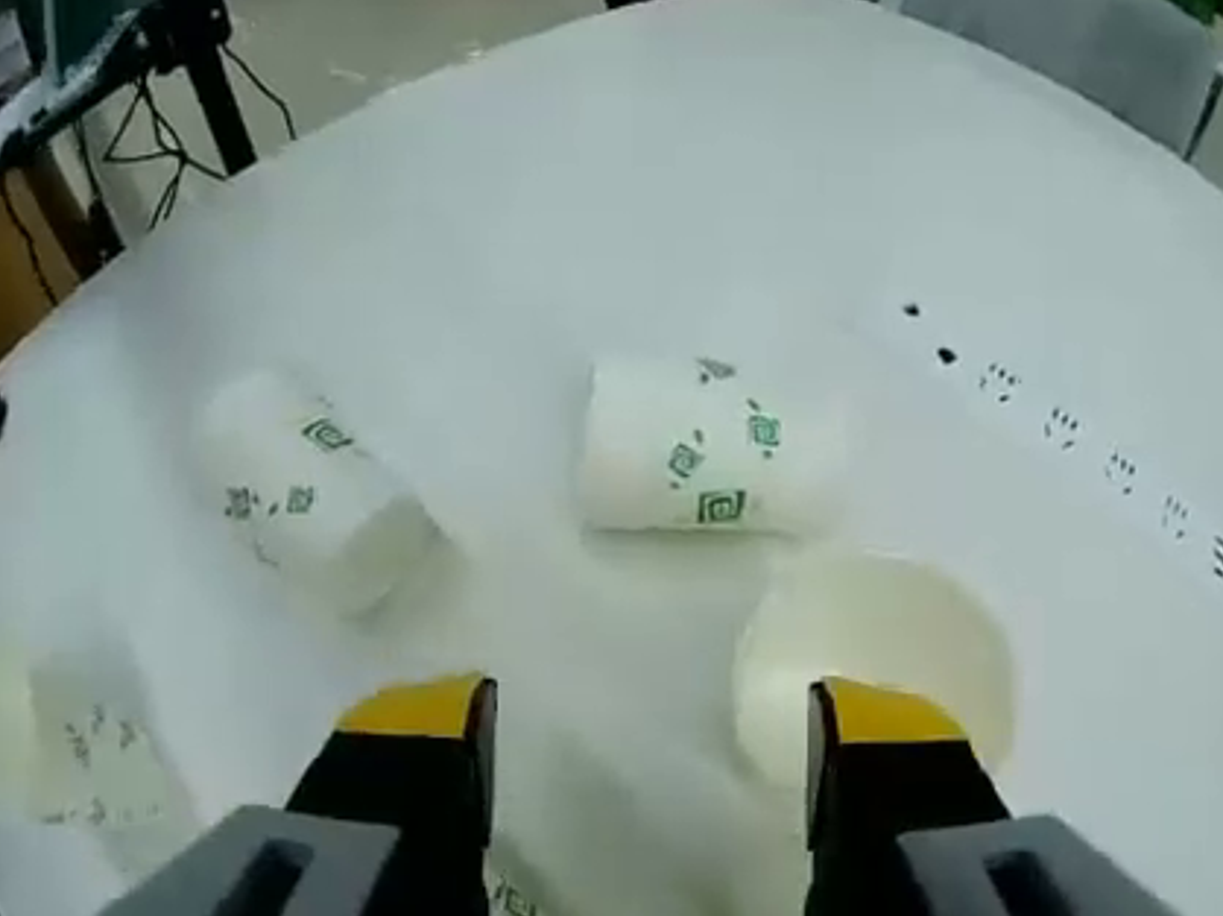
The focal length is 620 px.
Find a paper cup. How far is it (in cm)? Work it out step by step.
Pixel: (697, 446)
Edges: (710, 528), (715, 361)
Size in the image = √((715 - 710)² + (528 - 361)²) = 167 px
True size ≈ 5.6 cm
Depth = focal length · true size / size in the image = 620 · 5.6 / 167 = 20.8 cm
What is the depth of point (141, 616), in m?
0.20
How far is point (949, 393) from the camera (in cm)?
27.9
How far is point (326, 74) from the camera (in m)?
2.24
